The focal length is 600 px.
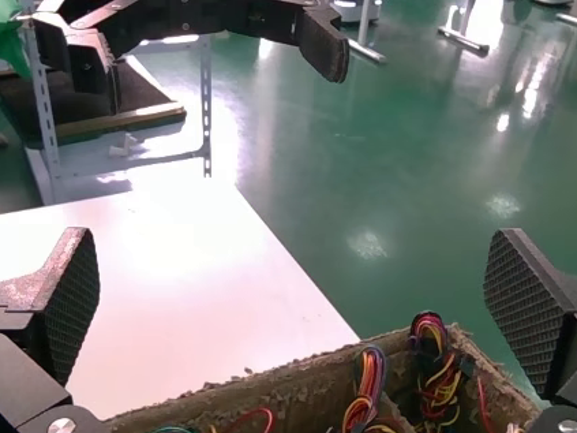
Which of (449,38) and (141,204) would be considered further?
(449,38)

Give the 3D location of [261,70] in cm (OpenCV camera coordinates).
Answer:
(-16.2, -84.3, 342.4)

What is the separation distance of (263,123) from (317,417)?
2.48 meters

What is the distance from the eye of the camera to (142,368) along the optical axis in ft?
2.48

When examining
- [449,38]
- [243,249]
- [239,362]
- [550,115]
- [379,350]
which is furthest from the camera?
[449,38]

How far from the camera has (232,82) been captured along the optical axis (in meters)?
3.26

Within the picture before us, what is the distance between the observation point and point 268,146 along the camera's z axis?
8.731 feet

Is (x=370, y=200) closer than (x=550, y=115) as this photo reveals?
Yes

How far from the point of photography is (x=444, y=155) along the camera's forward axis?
264.4cm

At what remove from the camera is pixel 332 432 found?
1.322ft

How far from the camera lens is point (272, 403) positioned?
0.43 m

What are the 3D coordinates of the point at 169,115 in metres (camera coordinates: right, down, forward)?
(-0.366, -0.310, 1.804)

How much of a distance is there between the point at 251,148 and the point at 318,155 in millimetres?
297

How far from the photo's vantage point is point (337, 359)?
0.45 m

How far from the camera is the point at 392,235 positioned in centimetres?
213.4

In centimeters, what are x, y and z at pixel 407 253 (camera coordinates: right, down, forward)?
(39.8, 12.4, 204.6)

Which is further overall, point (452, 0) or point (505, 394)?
point (452, 0)

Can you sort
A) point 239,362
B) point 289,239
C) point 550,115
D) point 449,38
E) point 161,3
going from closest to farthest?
point 161,3 < point 239,362 < point 289,239 < point 550,115 < point 449,38

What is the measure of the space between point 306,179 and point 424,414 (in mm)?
1993

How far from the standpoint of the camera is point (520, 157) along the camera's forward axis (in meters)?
2.67

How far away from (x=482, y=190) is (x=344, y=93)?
104.9 centimetres

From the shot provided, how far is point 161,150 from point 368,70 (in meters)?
1.88

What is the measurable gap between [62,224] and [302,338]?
0.49m
